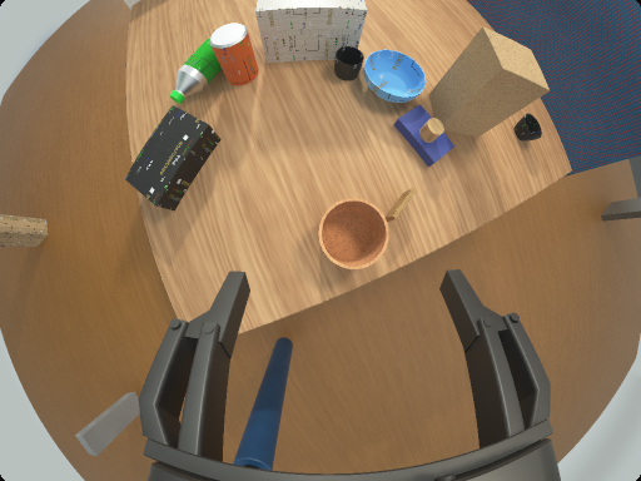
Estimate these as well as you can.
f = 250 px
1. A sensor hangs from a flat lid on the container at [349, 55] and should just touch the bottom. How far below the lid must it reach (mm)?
48 millimetres.
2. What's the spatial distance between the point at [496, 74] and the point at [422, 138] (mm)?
180 millimetres.
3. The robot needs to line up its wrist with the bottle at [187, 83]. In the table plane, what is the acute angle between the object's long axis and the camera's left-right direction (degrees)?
59°.
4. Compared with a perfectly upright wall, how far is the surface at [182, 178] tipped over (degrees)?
0°.
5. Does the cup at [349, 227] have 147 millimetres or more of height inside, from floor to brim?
No.
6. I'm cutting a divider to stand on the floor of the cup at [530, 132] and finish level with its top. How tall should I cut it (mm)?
48 millimetres.
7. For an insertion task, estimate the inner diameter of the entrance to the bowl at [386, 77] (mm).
115 millimetres.
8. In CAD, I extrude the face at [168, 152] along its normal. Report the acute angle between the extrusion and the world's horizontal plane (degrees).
90°.
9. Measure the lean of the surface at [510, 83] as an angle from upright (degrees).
0°.
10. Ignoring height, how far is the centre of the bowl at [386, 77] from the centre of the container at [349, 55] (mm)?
89 millimetres.
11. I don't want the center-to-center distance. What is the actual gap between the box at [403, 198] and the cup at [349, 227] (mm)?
22 millimetres.
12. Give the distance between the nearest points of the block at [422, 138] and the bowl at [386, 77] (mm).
16 millimetres.
